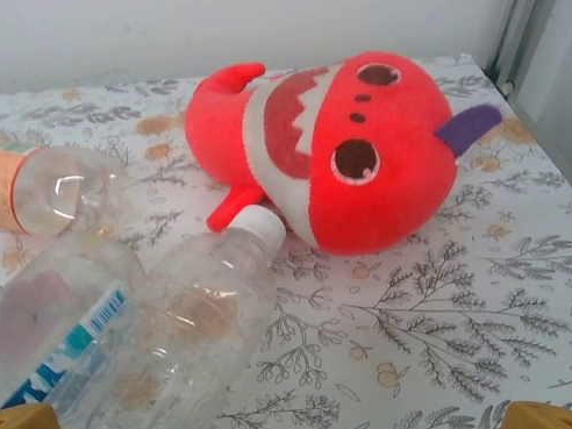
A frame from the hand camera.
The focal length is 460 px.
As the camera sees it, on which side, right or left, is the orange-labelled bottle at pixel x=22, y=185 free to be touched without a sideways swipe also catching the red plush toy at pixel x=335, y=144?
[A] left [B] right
[A] left
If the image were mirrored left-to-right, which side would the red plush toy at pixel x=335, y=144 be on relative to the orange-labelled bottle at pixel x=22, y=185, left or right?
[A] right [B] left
[B] left
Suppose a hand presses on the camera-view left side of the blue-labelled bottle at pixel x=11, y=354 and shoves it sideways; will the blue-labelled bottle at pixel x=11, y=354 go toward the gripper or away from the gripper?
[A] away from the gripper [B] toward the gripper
[B] toward the gripper
